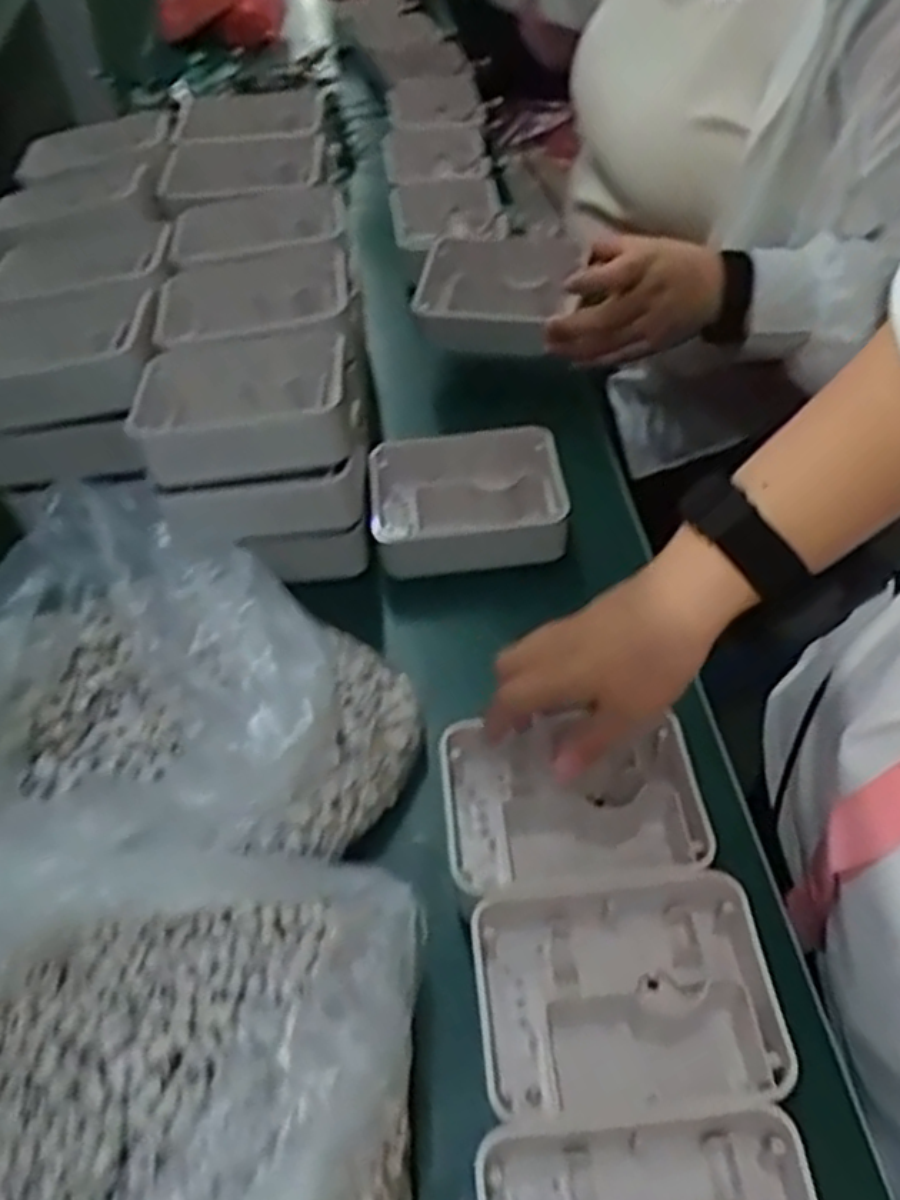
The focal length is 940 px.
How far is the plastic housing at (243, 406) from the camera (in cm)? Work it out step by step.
Opposite edges: (126, 426), (360, 390)
Physical size: about 14.9 cm
Size in the image = sqrt((360 - 126)^2 + (426 - 390)^2) = 237 px
Distance = focal length * physical size / size in the image = 940 * 14.9 / 237 = 59.1 cm
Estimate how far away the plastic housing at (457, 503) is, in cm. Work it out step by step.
Opposite edges: (370, 503), (570, 503)
Physical size: about 13.9 cm
Size in the image = 570 - 370 = 200 px
Distance = focal length * physical size / size in the image = 940 * 13.9 / 200 = 65.3 cm
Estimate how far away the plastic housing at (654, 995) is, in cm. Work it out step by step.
Opposite edges: (477, 995), (777, 997)
Physical size: about 13.7 cm
Size in the image = sqrt((777 - 477)^2 + (997 - 995)^2) = 300 px
Distance = focal length * physical size / size in the image = 940 * 13.7 / 300 = 42.9 cm
